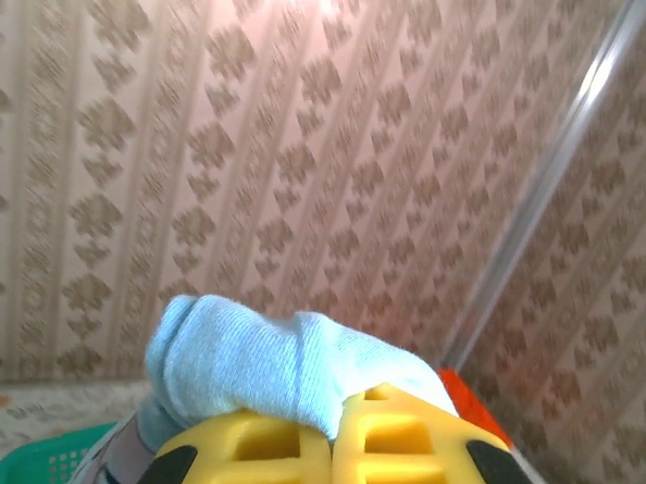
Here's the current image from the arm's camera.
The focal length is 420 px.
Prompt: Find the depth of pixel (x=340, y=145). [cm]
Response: 71.5 centimeters

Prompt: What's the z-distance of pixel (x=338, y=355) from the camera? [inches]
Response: 3.0 inches

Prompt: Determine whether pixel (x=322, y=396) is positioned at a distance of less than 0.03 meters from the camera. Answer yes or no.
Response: no

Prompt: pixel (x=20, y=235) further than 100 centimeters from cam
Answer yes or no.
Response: no

